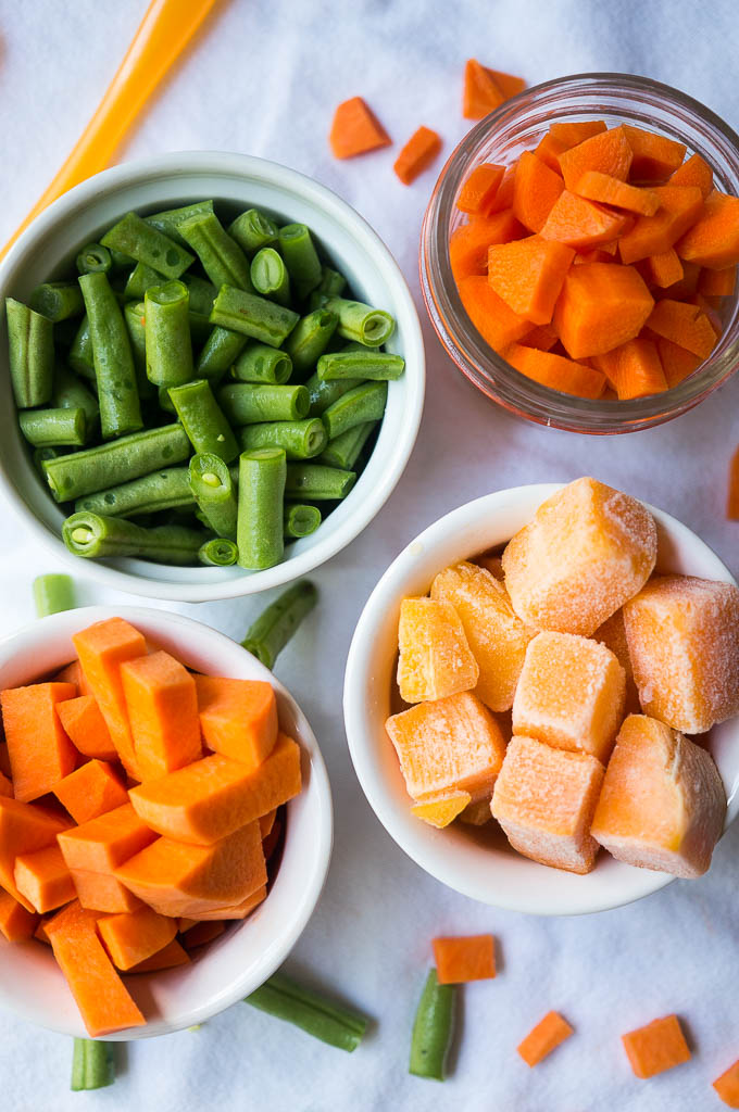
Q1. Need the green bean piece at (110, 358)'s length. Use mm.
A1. About 33mm.

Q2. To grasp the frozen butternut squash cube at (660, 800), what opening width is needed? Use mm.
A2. Roughly 24mm.

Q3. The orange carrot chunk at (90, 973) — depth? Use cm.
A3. It's 29cm away.

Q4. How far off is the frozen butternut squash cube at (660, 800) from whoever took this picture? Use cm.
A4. I'd say 27cm.

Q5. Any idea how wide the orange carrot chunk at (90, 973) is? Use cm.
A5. 1cm wide.

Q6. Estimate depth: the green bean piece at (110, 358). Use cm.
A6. About 30cm.

